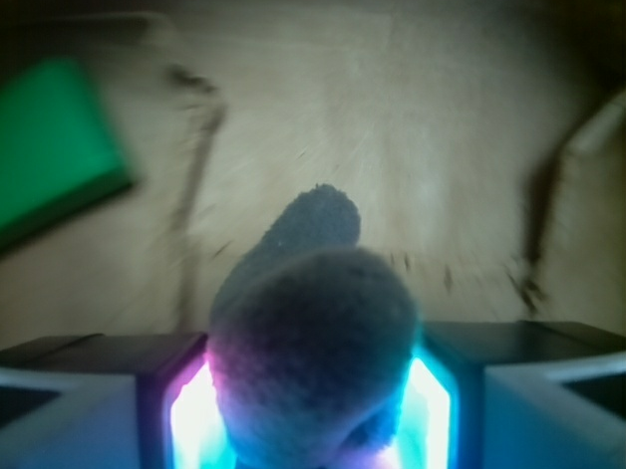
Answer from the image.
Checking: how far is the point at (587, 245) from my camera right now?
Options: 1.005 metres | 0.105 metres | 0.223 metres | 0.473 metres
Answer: 0.105 metres
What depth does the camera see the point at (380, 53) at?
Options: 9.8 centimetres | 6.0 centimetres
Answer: 9.8 centimetres
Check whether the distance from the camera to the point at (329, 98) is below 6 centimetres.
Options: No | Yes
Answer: No
